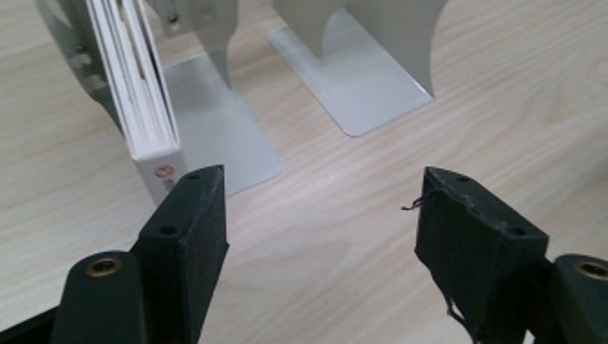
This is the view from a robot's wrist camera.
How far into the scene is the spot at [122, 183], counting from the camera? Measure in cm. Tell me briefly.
The spot at [122, 183] sits about 26.5 cm away.
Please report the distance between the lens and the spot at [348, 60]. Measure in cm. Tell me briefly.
About 34.2 cm.
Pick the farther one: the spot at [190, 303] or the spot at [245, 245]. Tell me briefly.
Looks like the spot at [245, 245].
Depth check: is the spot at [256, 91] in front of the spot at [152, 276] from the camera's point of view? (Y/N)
N.
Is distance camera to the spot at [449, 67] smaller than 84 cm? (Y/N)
Y.
